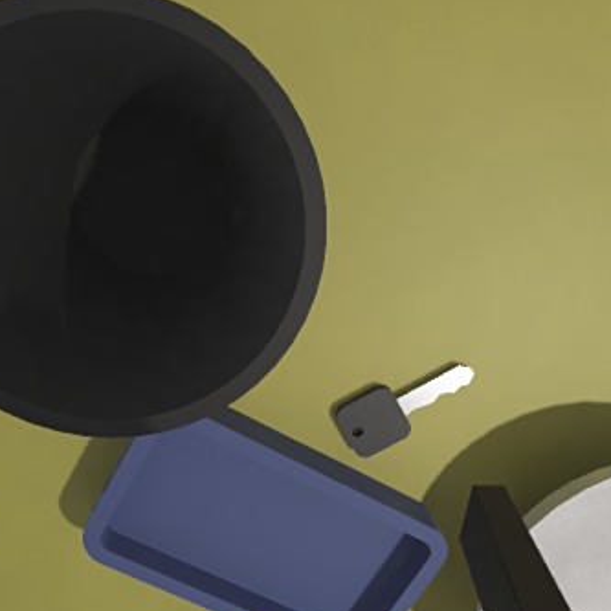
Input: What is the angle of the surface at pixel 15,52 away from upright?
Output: Approx. 9 deg.
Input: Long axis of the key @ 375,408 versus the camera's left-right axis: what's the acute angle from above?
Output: Approx. 28 deg.
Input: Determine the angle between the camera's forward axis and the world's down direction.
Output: Approx. 17 deg.
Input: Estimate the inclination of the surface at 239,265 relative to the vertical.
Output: Approx. 11 deg.
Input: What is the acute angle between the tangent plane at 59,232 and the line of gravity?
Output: Approx. 11 deg.
